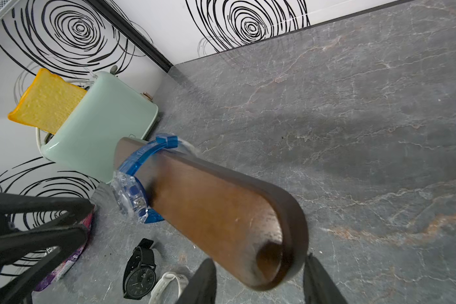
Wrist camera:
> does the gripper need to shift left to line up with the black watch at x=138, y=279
yes
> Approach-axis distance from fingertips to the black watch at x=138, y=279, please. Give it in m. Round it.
0.14 meters
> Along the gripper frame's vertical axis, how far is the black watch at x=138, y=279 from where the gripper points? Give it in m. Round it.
down 0.23 meters
